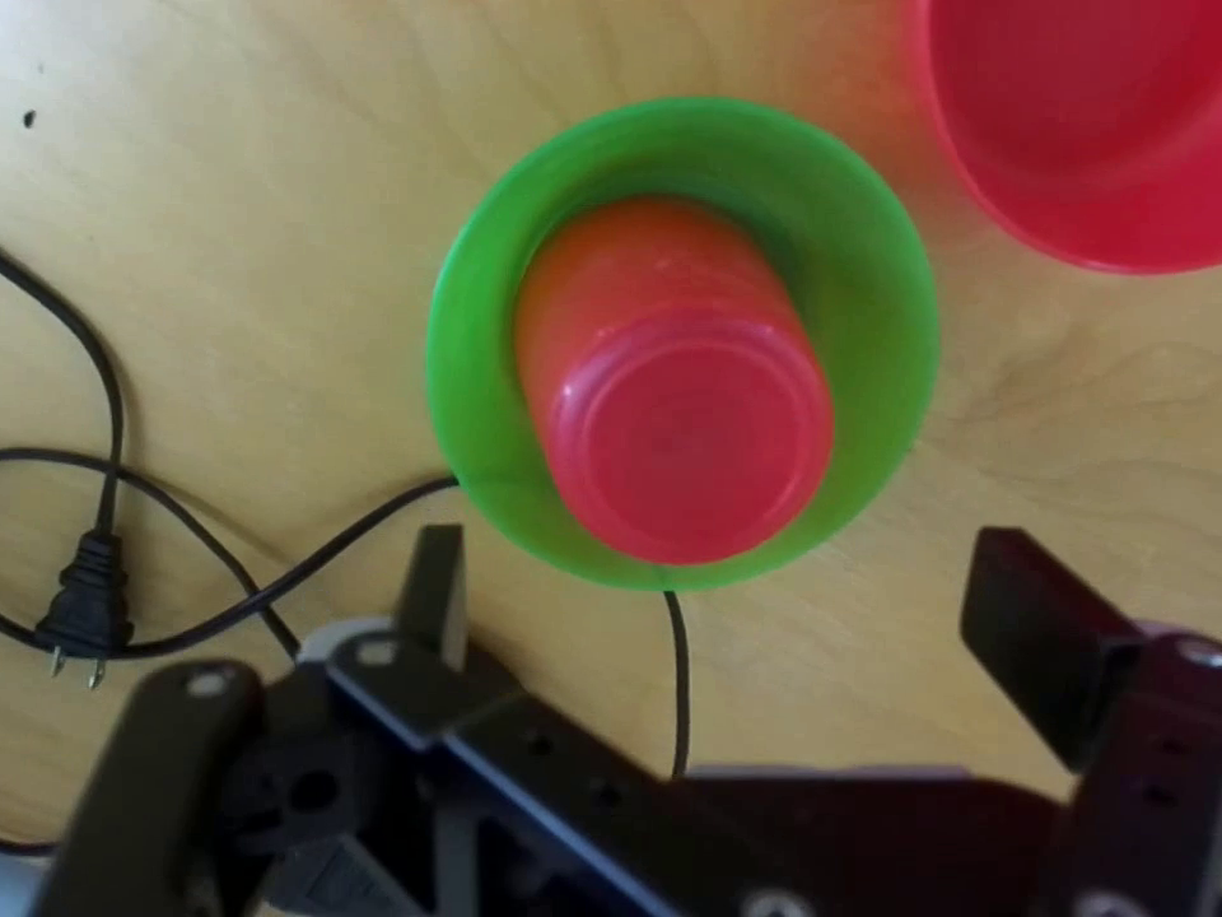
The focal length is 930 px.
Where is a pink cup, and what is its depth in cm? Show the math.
Pixel: (677, 396)
Opposite edges: (536, 430), (804, 332)
Span in the image = sqrt((804 - 536)**2 + (430 - 332)**2) = 285 px
True span ~ 5.6 cm
Distance = focal length * true span / span in the image = 930 * 5.6 / 285 = 18.3 cm
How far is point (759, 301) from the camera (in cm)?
18.3
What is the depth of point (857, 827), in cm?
8.9
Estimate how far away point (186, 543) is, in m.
0.29
